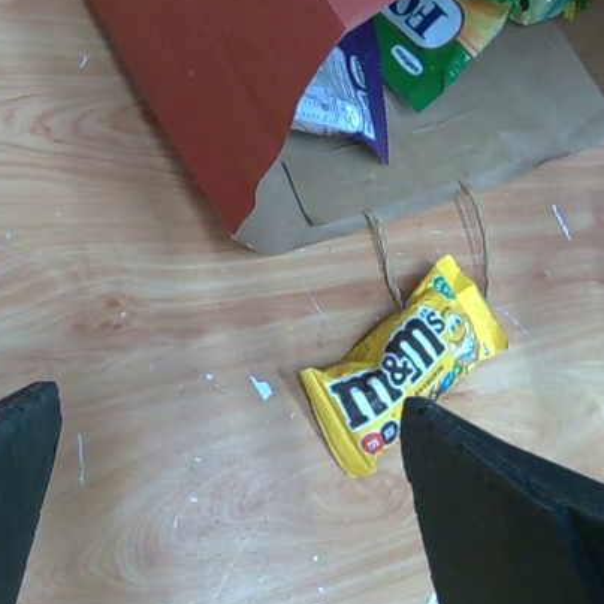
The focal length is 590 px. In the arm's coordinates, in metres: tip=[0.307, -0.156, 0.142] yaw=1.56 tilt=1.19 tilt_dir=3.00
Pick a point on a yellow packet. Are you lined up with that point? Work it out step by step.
Yellow packet: at (428, 346)
Where the gripper would land if it went straight down: (137, 445)
Offset right in the picture ≈ 0.141 m
Offset up in the picture ≈ 0.056 m
Picture right, in the arm's axes = (cos(yaw), sin(yaw)) = (cos(1.56), sin(1.56)) = (0.011, 1.000)
Picture up, in the arm's axes = (-sin(yaw), cos(yaw)) = (-1.000, 0.011)
Move = offset right × picture right + offset up × picture up = 0.141 × (0.011, 1.000) + 0.056 × (-1.000, 0.011) = (-0.054, 0.142) m
Goal = tip + move = (0.307, -0.156) + (-0.054, 0.142) = (0.253, -0.014) m
Distance to move = √((-0.054)² + 0.142²) = 0.152 m
Lined up (within 0.02 m)? 0.152 ≥ 0.02, so no
